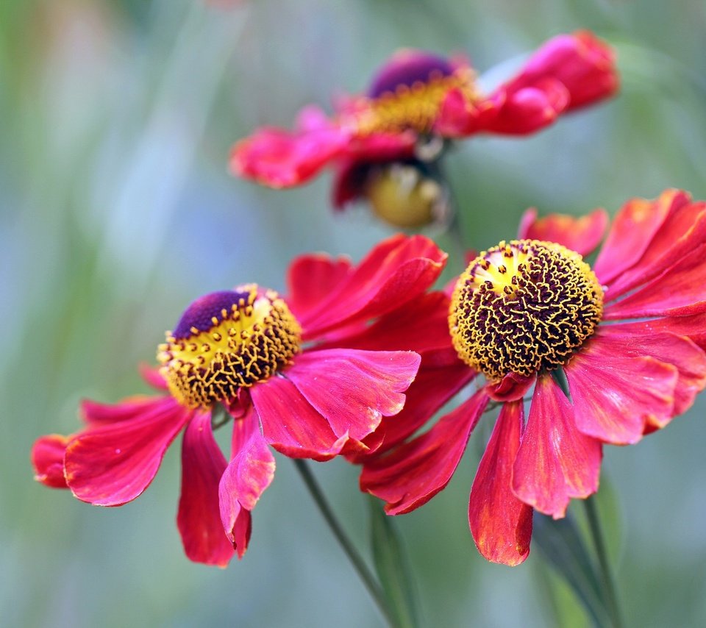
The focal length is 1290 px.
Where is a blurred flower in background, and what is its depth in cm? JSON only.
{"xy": [424, 125], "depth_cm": 20.0}
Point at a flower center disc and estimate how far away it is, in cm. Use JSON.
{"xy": [523, 309], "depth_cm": 14.1}
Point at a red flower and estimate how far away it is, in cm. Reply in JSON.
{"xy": [255, 391], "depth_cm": 14.8}
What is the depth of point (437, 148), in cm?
19.4
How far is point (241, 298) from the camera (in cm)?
15.6
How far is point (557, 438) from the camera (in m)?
0.13
